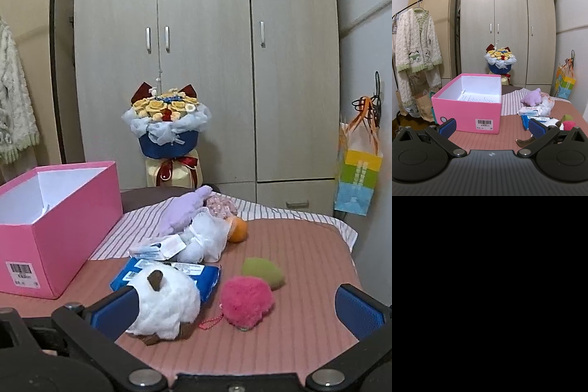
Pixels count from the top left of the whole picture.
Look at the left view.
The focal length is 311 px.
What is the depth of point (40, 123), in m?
1.18
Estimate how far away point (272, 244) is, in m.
0.48
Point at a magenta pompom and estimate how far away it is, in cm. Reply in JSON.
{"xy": [246, 301], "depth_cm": 31.4}
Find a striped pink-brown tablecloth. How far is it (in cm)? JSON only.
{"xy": [294, 241], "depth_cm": 49.8}
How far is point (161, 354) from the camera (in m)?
0.28
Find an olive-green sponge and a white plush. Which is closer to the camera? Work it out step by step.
Olive-green sponge: at (263, 272), depth ~ 36.0 cm
White plush: at (165, 305), depth ~ 27.9 cm
Depths: 27.9 < 36.0
Closer to the camera: white plush
